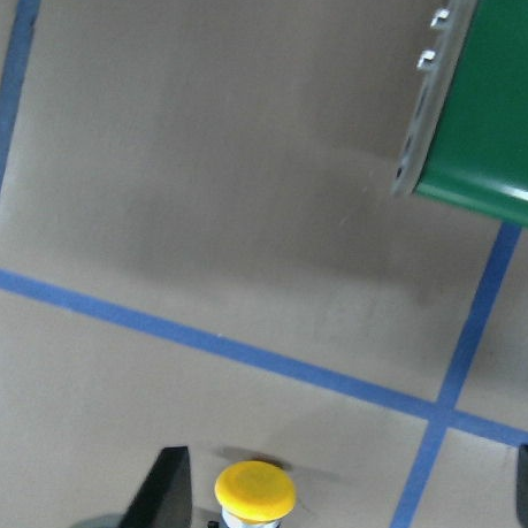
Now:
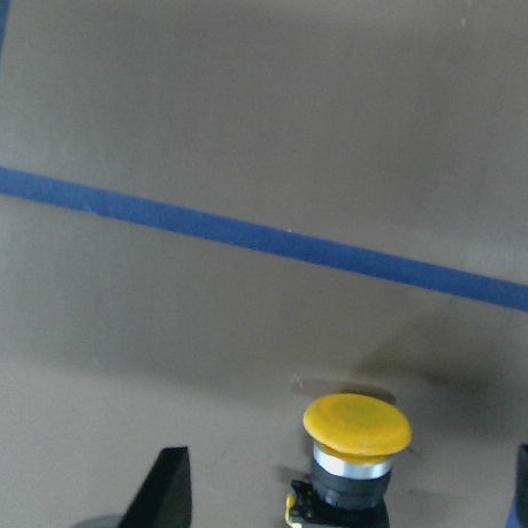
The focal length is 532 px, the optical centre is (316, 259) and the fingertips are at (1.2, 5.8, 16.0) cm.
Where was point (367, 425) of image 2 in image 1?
[260, 495]
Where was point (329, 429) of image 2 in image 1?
[231, 497]
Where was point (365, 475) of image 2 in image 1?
out of view
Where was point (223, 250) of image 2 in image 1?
[167, 345]
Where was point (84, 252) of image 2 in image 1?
[60, 339]
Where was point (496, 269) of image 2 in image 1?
[379, 378]
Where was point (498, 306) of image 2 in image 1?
[379, 406]
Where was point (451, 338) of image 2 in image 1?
[339, 427]
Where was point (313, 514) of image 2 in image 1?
out of view
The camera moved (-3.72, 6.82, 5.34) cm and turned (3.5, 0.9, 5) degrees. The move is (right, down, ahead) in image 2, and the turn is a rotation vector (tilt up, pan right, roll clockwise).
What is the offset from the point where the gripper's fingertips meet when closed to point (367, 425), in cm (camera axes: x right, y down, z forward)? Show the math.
Same point in image 1: (260, 495)
Lens distortion: small
Corrected for the turn = (260, 495) rotated by (-3.5, -0.9, -5) degrees = (273, 540)
Parallax in y = 540 - 425 = 115 px
Pixels from centre = 540 - 259 = 281 px
Depth = (focal length × move down - pixels from centre × move ahead) / parallax = (532 × 6.82 - 281 × 5.34) / 115 = (3628.24 - 1500.54) / 115 = 2127.7 / 115 = 18.5 cm
Right of the camera = (x - centre x) × depth / focal length = (367 - 316) × 18.5 / 532 = 1.8 cm
Down from the camera = (y - centre y) × depth / focal length = (425 - 259) × 18.5 / 532 = 5.8 cm
Offset = (right, down, depth) - fingertips = (1.8, 5.8, 18.5) - (1.2, 5.8, 16.0) = (0.6, 0.0, 2.5) cm
Between the fingers? no
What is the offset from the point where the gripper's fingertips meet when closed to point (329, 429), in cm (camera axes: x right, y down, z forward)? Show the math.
Same point in image 1: (231, 497)
Lens distortion: small
Corrected for the turn = (231, 497) rotated by (-3.5, -0.9, -5) degrees = (243, 545)
Parallax in y = 545 - 429 = 116 px
Pixels from centre = 545 - 259 = 286 px
Depth = (focal length × move down - pixels from centre × move ahead) / parallax = (532 × 6.82 - 286 × 5.34) / 116 = (3628.24 - 1527.24) / 116 = 2101 / 116 = 18.1 cm
Right of the camera = (x - centre x) × depth / focal length = (329 - 316) × 18.1 / 532 = 0.4 cm
Down from the camera = (y - centre y) × depth / focal length = (429 - 259) × 18.1 / 532 = 5.8 cm
Offset = (right, down, depth) - fingertips = (0.4, 5.8, 18.1) - (1.2, 5.8, 16.0) = (-0.8, 0.0, 2.1) cm
Between the fingers? no
